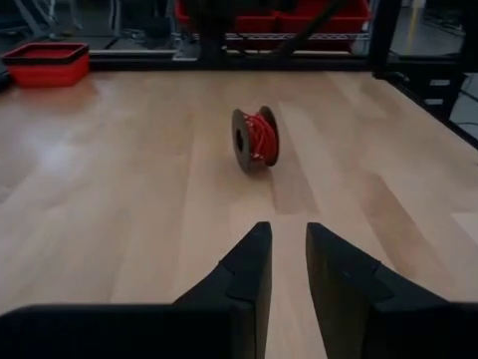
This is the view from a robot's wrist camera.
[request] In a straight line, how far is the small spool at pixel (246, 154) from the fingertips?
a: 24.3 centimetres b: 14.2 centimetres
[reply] a
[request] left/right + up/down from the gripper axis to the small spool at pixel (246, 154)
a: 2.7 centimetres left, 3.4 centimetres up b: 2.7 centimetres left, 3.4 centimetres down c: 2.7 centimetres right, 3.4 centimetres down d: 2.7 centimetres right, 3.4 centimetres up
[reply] b
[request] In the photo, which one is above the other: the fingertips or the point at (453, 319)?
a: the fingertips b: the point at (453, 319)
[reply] a
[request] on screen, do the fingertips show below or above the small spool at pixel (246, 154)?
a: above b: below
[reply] b
